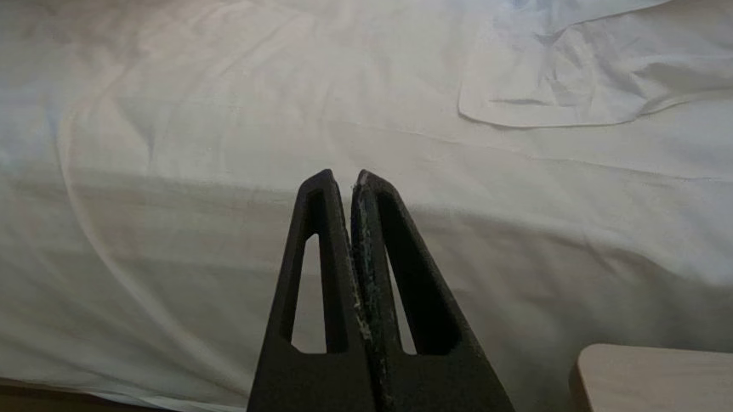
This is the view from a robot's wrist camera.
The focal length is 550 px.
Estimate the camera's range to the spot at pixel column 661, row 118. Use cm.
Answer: 40.8 cm
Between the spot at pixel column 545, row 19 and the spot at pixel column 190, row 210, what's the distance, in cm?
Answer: 34.1 cm
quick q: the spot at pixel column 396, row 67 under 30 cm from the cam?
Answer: no
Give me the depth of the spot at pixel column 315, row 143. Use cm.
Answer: 38.0 cm
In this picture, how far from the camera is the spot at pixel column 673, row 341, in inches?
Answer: 14.9 in
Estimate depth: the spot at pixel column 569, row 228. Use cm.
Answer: 36.0 cm
